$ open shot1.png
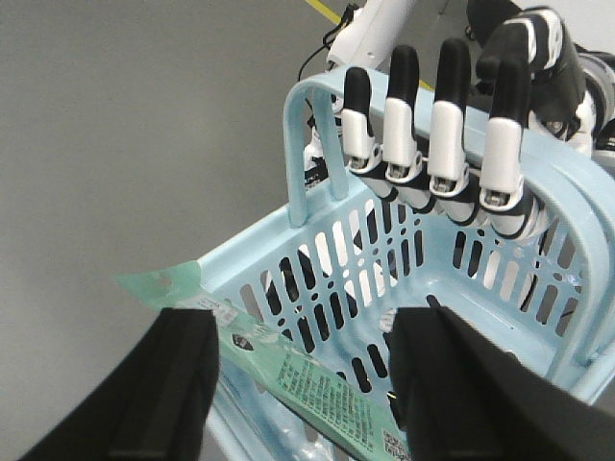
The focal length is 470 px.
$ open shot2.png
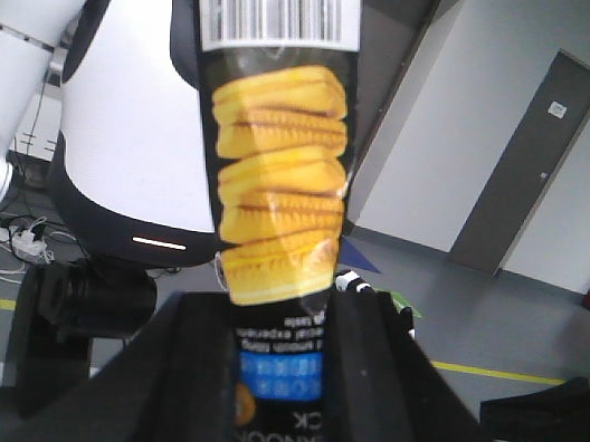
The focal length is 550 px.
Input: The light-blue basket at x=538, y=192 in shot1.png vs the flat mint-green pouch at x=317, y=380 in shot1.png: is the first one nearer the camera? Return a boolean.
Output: true
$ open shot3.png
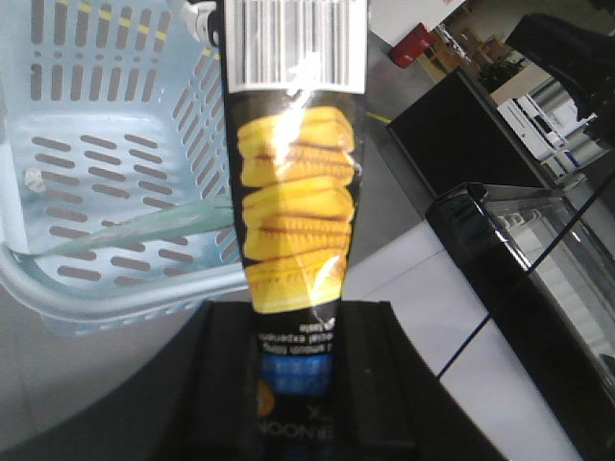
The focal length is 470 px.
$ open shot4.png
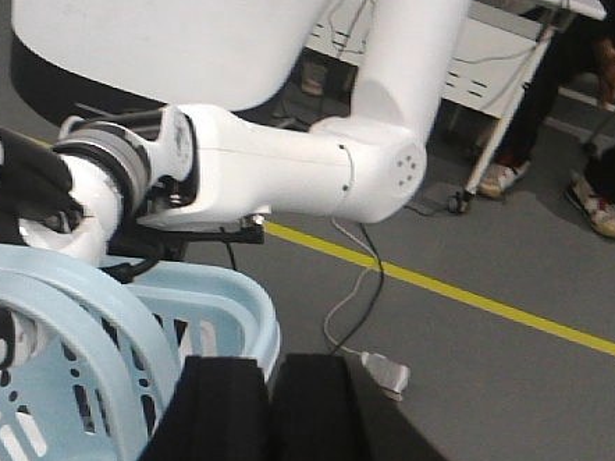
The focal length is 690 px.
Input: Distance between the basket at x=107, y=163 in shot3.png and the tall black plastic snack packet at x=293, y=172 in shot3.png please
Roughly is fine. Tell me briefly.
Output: Around 42 cm.
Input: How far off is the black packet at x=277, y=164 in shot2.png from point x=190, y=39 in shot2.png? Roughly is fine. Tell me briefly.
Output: Approximately 63 cm.
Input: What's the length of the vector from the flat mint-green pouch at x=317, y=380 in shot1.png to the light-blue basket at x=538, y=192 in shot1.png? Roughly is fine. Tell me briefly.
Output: Somewhere around 17 cm.
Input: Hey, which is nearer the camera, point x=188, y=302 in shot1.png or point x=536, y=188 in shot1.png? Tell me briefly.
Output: It looks like point x=536, y=188 in shot1.png is nearer.
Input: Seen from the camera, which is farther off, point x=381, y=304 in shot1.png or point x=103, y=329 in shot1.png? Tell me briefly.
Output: Point x=103, y=329 in shot1.png is farther.
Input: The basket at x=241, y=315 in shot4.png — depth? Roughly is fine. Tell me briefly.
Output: Estimated at 41 cm.
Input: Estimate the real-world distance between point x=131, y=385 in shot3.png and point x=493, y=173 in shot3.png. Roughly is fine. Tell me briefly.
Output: Around 221 cm, point to point.
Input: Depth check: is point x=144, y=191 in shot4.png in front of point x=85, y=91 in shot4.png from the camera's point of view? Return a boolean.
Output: true
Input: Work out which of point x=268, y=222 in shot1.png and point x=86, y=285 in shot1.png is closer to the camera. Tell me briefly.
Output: Point x=268, y=222 in shot1.png is closest.
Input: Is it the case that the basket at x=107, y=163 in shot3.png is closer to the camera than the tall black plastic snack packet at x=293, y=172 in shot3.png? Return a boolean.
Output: false
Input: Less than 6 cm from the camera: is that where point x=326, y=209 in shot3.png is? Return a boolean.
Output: false
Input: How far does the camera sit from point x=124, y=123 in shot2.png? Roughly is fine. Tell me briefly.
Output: About 68 cm from the camera.
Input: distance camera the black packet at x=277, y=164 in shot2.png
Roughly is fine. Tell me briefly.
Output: Depth: 8 cm.
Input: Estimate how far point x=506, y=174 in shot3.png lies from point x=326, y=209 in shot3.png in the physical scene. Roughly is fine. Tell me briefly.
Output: 219 cm
